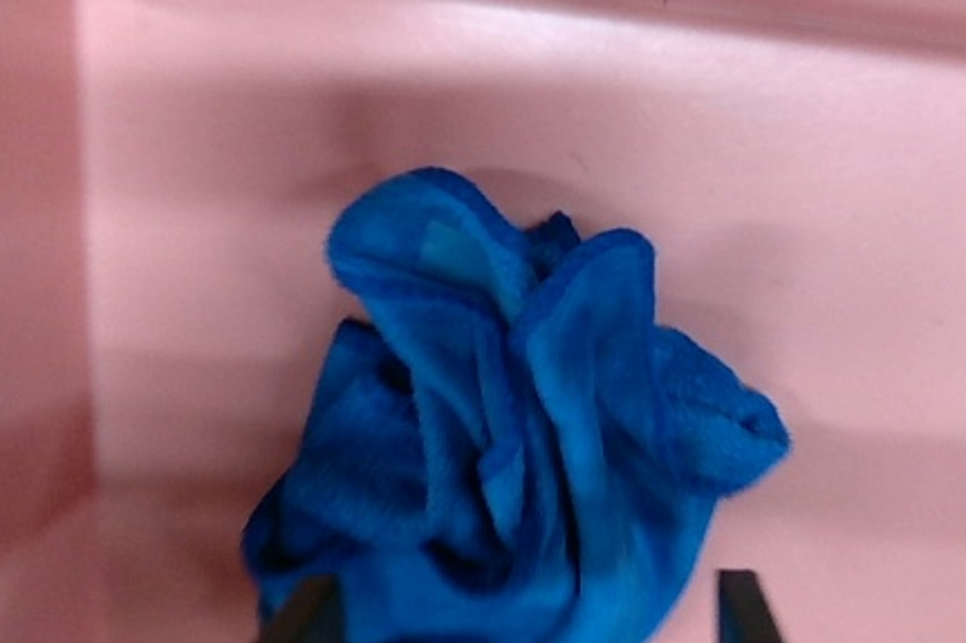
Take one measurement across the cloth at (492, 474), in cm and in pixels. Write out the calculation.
Physical size ≈ 10.3 cm
Edge pixels: (309, 415), (699, 542)
Size in pixels = √((699 − 309)² + (542 − 415)²) = 410 px
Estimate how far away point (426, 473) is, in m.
0.20
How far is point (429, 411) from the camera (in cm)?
20.0
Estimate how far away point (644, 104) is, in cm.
20.6
